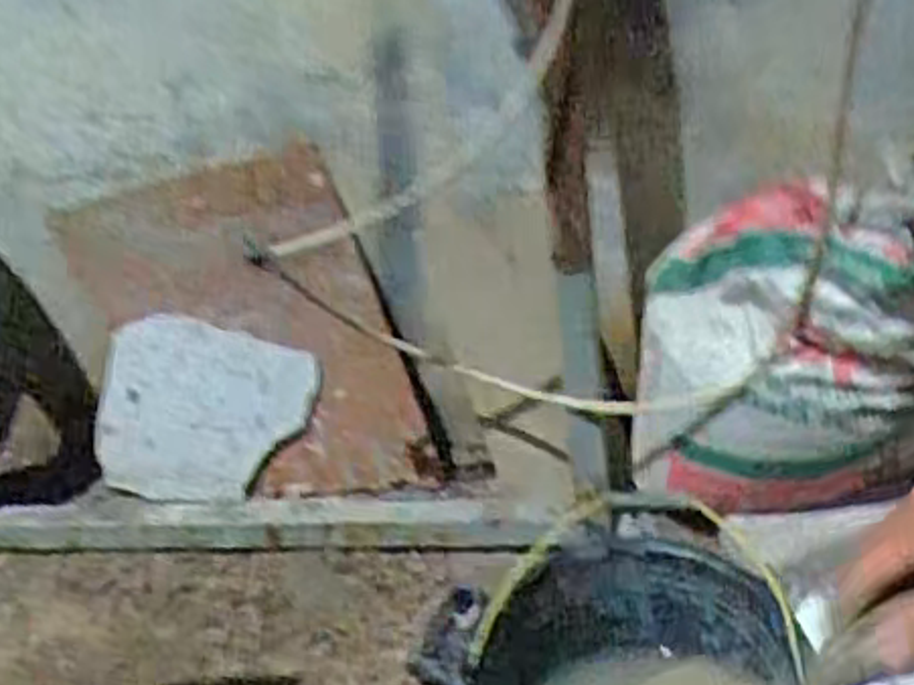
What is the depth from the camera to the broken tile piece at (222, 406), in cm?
139.4
